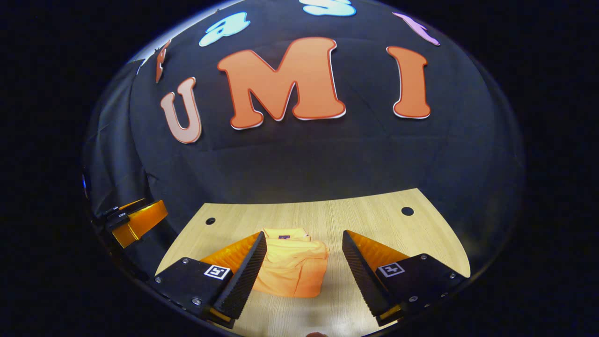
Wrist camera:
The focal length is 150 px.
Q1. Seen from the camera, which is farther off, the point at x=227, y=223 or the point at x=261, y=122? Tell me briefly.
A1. The point at x=227, y=223 is further.

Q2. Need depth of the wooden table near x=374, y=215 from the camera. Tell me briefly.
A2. Looks like 18.6 inches.

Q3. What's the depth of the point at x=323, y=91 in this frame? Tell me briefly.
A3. The point at x=323, y=91 sits about 13.5 inches away.

